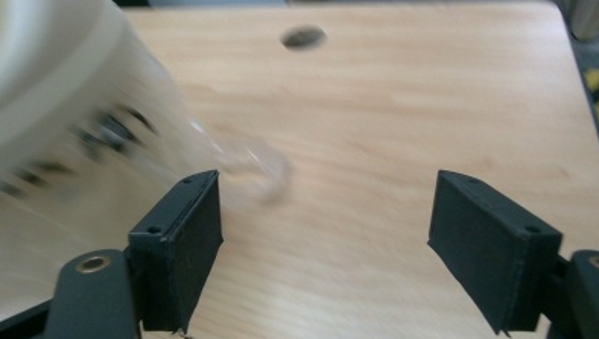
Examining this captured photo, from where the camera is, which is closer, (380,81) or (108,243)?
(108,243)

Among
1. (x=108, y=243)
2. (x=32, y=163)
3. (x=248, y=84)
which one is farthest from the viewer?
(x=248, y=84)

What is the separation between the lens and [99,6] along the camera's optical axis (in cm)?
12.4

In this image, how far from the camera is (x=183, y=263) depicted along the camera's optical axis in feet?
0.235

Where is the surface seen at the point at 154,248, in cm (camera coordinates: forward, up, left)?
(6.6, -1.6, 2.9)

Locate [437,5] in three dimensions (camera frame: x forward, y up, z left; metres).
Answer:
(0.363, 0.181, -0.152)

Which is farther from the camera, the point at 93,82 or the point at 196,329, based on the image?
the point at 196,329

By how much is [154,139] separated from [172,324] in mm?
84

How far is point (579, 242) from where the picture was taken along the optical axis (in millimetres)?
175

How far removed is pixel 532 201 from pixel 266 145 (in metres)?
0.182

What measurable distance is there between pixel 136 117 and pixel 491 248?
0.124 metres

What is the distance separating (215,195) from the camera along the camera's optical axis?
9.4 cm

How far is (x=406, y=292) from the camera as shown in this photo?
0.174 meters

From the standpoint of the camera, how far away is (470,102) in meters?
0.256

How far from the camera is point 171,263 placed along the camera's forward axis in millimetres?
67

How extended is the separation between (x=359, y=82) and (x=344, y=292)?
188 millimetres

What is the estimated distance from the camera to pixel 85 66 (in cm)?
10.8

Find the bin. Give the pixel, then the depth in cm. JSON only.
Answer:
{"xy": [69, 102], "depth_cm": 10.4}
